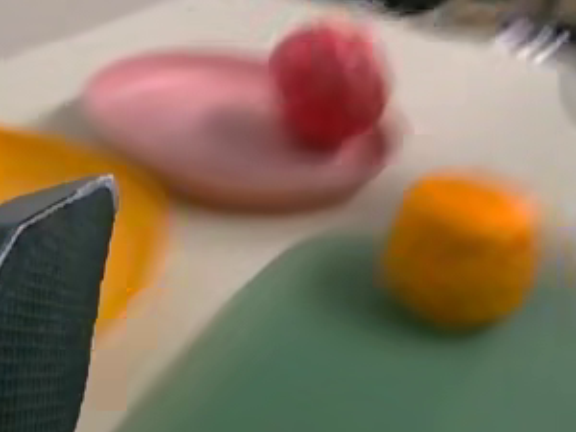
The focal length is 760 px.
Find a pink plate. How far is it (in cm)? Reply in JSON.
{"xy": [192, 114], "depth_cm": 48.8}
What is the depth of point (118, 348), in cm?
28.8
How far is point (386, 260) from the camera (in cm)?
33.3
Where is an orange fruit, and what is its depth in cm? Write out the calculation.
Position in the image: (457, 260)
Edges: (435, 325), (489, 183)
Apparent span = √((489 − 435)² + (325 − 183)²) = 152 px
True span ≈ 6.5 cm
Depth = focal length × true span ÷ apparent span = 760 × 6.5 ÷ 152 = 32.5 cm
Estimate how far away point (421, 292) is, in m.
0.32
